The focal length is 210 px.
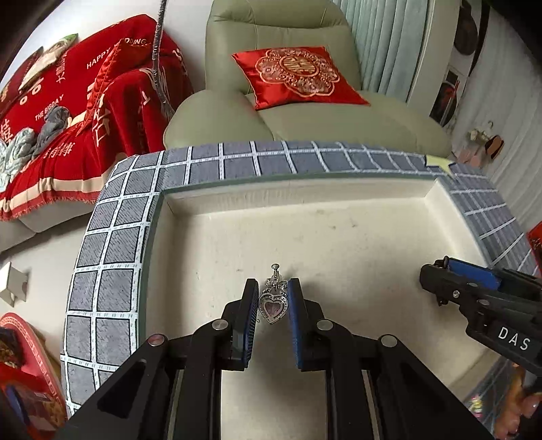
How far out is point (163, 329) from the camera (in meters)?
0.110

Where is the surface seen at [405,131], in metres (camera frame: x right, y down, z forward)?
(0.432, -0.325, 0.524)

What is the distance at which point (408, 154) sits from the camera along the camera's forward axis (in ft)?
0.906

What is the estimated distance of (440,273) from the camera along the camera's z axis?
11.5cm

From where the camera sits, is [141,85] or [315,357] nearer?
[315,357]

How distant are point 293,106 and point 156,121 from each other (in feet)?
1.370

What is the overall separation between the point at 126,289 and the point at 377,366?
0.559 feet

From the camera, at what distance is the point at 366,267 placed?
0.501ft

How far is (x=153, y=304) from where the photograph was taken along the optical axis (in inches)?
4.25

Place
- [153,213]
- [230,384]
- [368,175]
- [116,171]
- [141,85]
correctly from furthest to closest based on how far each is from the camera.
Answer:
[141,85], [116,171], [368,175], [153,213], [230,384]

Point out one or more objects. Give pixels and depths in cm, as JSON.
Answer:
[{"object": "red cushion", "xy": [298, 76], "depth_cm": 55.9}, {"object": "cream tray", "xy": [339, 237], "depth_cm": 16.8}]

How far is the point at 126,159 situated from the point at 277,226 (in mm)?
240

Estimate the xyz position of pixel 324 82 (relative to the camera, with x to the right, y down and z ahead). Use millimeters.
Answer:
(178, -520, 579)

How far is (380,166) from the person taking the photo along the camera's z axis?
246mm

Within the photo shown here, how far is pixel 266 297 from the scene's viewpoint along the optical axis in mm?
128

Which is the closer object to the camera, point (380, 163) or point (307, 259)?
point (307, 259)

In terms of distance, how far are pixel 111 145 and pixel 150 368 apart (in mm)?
694

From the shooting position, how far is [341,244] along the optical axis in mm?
164
